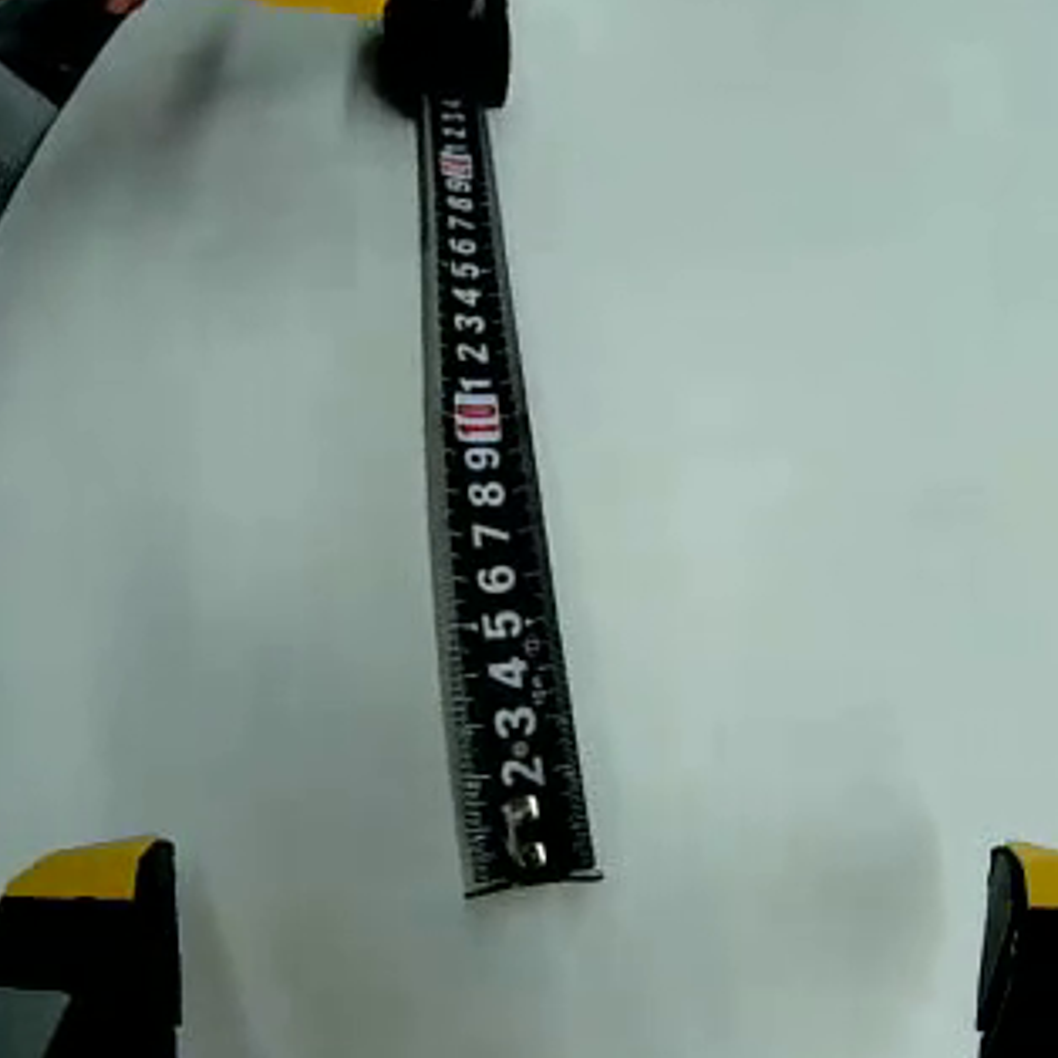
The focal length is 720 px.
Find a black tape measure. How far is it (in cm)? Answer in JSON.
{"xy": [500, 655], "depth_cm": 13.8}
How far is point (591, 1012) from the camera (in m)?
0.119
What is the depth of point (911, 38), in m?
0.261
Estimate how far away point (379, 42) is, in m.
0.257
